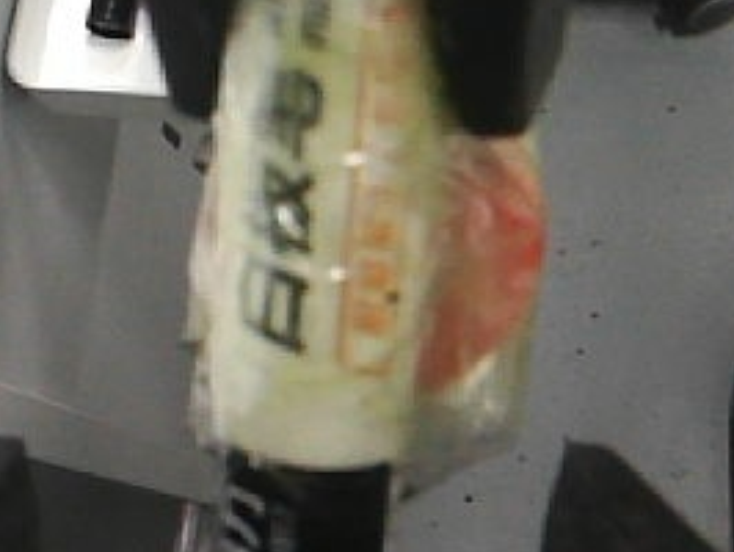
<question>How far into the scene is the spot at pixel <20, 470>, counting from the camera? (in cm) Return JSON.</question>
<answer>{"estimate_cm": 10.7}</answer>
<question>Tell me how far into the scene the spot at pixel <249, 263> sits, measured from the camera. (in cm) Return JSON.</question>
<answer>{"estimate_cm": 10.2}</answer>
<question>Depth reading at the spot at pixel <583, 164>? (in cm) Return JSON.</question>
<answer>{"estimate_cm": 111.6}</answer>
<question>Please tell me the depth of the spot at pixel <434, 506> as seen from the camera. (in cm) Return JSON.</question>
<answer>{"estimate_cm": 106.5}</answer>
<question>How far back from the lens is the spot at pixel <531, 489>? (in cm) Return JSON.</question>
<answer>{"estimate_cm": 105.5}</answer>
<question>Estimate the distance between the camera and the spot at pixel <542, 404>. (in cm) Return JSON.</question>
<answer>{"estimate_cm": 107.6}</answer>
